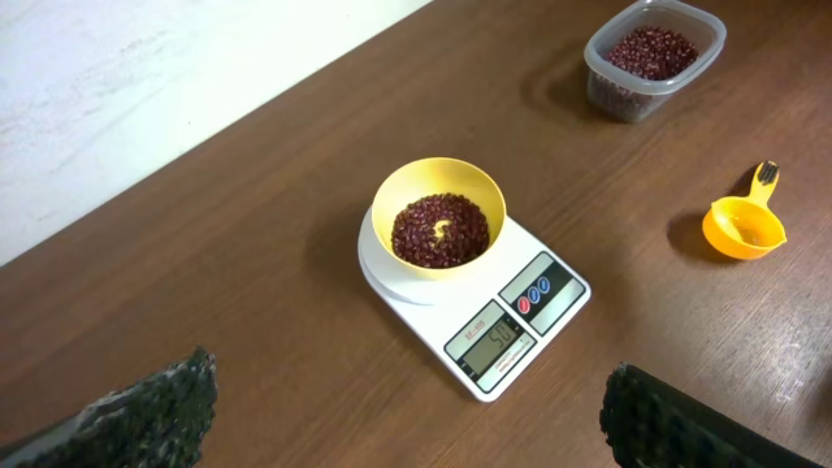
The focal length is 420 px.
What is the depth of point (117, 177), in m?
0.514
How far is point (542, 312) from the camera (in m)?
0.394
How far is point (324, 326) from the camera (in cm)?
41.9
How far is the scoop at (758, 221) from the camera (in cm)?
38.0
